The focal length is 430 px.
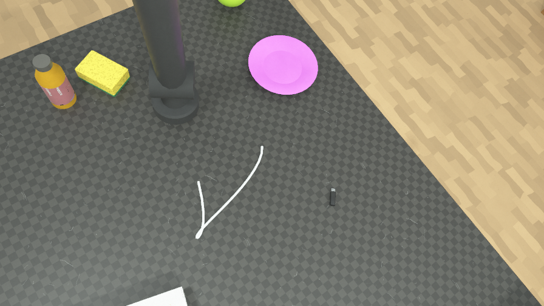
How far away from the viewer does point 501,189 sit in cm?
202.9

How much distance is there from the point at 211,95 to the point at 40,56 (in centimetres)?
33.3

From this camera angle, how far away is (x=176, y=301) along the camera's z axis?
716 mm

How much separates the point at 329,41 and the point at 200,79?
142.1 centimetres

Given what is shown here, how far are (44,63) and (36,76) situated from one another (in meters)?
0.039

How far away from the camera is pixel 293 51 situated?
3.302 feet

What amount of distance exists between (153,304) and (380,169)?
0.530m

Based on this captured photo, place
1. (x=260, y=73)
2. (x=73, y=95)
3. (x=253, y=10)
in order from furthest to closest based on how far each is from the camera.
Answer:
(x=253, y=10) > (x=260, y=73) > (x=73, y=95)

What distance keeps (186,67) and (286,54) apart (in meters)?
0.293

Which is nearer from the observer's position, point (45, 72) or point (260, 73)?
point (45, 72)

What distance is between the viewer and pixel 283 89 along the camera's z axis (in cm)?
95.5

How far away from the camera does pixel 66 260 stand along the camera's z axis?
30.06 inches

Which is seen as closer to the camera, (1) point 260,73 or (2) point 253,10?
(1) point 260,73

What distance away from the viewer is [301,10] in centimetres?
227.9

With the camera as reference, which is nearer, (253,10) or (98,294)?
(98,294)

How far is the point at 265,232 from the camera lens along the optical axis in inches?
32.88

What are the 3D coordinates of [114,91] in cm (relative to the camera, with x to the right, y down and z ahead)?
(-32.8, -12.7, 88.8)

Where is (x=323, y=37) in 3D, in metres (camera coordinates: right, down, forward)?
(0.269, -0.605, 2.230)

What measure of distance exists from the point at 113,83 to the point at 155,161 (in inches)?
7.28

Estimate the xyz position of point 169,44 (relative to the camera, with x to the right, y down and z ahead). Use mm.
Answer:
(-148, -156, 614)

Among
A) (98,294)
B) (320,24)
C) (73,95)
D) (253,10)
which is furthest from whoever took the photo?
(320,24)

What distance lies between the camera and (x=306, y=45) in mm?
1008

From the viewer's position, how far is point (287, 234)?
0.840m
